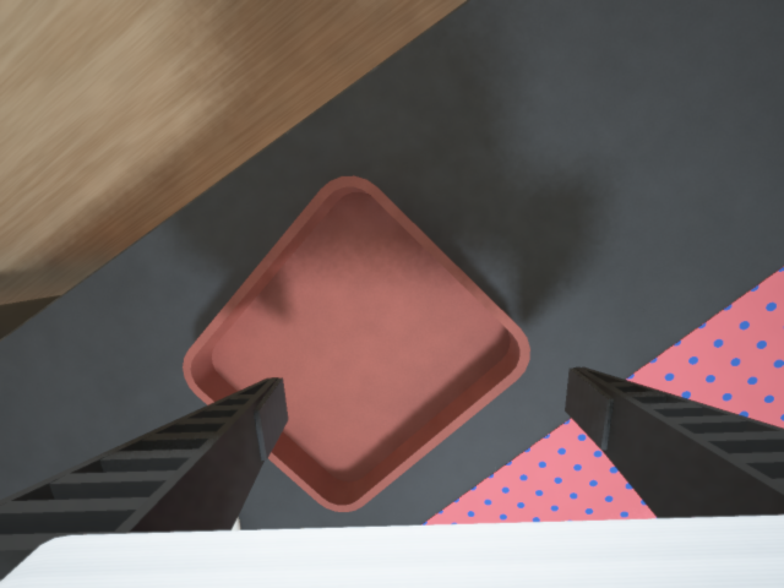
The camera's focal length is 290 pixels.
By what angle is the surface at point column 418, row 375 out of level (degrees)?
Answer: 0
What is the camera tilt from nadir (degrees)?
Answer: 13
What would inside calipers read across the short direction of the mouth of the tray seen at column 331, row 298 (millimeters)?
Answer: 108
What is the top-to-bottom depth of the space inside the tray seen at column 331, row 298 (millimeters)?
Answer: 15
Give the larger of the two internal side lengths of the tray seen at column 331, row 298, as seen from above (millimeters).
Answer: 126
